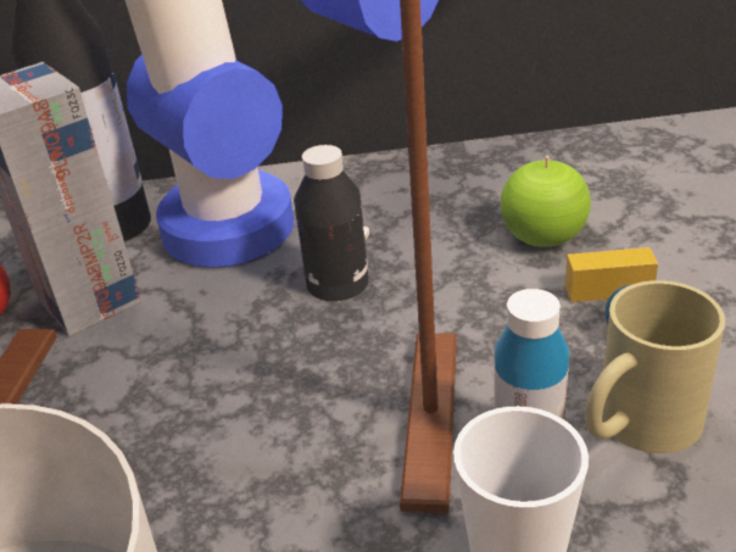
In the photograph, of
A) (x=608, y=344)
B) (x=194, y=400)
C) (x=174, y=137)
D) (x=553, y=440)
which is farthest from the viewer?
(x=174, y=137)

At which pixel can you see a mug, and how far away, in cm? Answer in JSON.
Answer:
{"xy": [654, 374], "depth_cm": 53.0}

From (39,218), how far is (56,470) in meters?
0.22

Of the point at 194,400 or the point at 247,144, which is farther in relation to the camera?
the point at 247,144

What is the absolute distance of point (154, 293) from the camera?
2.468 ft

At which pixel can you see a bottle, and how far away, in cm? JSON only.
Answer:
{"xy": [531, 355], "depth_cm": 51.6}

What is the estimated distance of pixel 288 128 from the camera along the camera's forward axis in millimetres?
1129

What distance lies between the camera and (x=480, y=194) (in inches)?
33.04

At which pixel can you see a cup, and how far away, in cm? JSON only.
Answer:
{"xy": [520, 473], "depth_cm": 48.9}

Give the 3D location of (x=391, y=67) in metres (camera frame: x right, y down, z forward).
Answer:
(0.030, -0.259, 1.096)

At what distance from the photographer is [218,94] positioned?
27.21 inches

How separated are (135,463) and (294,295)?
201 millimetres

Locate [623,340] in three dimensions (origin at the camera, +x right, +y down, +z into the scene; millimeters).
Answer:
(154, 39, 534)

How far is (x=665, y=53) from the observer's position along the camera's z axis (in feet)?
3.69

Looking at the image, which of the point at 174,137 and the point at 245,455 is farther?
the point at 174,137

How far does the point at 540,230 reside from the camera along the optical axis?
0.73 metres

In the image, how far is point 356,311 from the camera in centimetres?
71.0

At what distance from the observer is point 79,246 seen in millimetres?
683

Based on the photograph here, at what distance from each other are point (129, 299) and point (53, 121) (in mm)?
170

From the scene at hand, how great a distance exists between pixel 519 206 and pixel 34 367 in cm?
40.3
